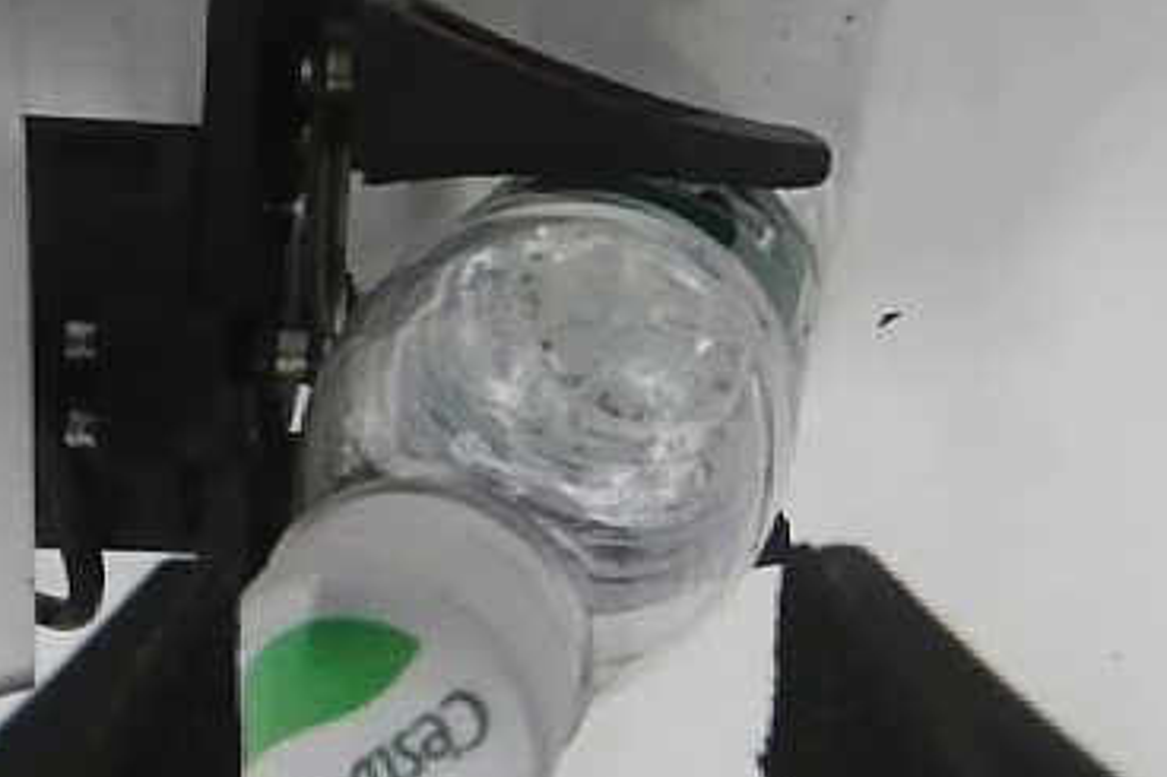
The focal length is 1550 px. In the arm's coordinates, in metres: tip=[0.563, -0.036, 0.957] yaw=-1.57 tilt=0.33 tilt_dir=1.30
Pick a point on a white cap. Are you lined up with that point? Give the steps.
White cap: pixel (413, 635)
Spot straight below the gripper: (540, 612)
Error right in the picture ≈ -0.009 m
Error up in the picture ≈ 0.000 m
Picture right, in the arm's axes = (cos(yaw), sin(yaw)) = (cos(-1.57), sin(-1.57)) = (0.001, -1.000)
Picture up, in the arm's axes = (-sin(yaw), cos(yaw)) = (1.000, 0.001)
Move = error right × picture right + error up × picture up = -0.009 × (0.001, -1.000) + 0.000 × (1.000, 0.001) = (0.000, 0.009) m
Target = tip + move = (0.563, -0.036) + (0.000, 0.009) = (0.563, -0.027) m
Distance to move = √(0.000² + 0.009²) = 0.009 m
Lined up (within 0.02 m)? 0.009 < 0.02, so yes
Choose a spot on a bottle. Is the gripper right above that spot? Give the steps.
Bottle: pixel (556, 410)
Spot straight below the gripper: (540, 612)
Error right in the picture ≈ -0.015 m
Error up in the picture ≈ -0.007 m, ignoring height (the point only appears above the landing spot because of the viewpoint)
Picture right, in the arm's axes = (cos(yaw), sin(yaw)) = (cos(-1.57), sin(-1.57)) = (0.001, -1.000)
Picture up, in the arm's axes = (-sin(yaw), cos(yaw)) = (1.000, 0.001)
Move = error right × picture right + error up × picture up = -0.015 × (0.001, -1.000) + (-0.007) × (1.000, 0.001) = (-0.007, 0.015) m
Target = tip + move = (0.563, -0.036) + (-0.007, 0.015) = (0.556, -0.021) m
Distance to move = √((-0.007)² + 0.015²) = 0.017 m
Lined up (within 0.02 m)? 0.017 < 0.02, so yes
